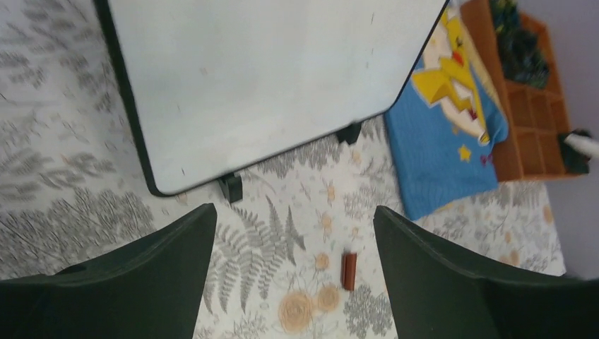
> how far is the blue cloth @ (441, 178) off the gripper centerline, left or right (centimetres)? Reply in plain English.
That's 20.3 cm to the right.
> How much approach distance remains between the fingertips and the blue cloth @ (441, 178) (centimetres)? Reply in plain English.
Looks like 19.1 cm.
